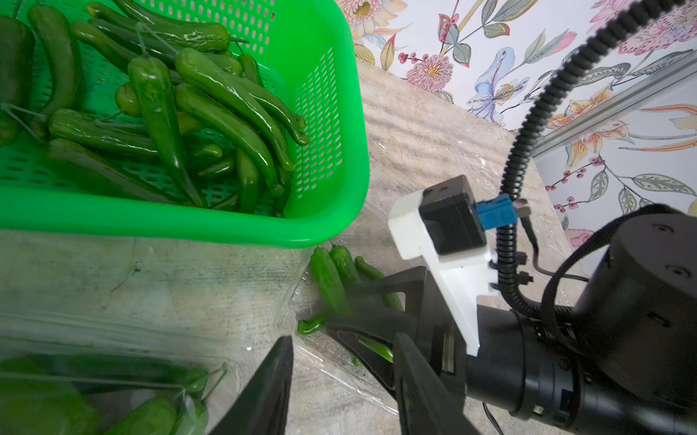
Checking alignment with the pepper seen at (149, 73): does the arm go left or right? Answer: left
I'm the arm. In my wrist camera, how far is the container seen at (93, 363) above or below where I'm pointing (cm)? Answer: down: 6
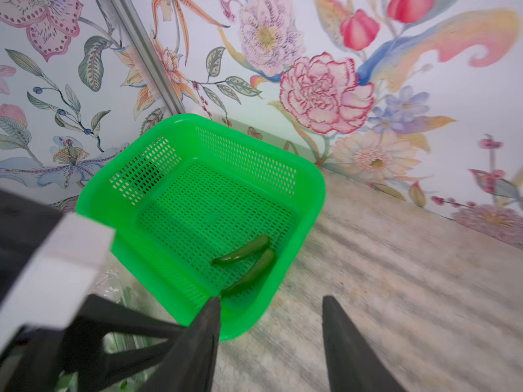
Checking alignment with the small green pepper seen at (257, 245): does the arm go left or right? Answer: left
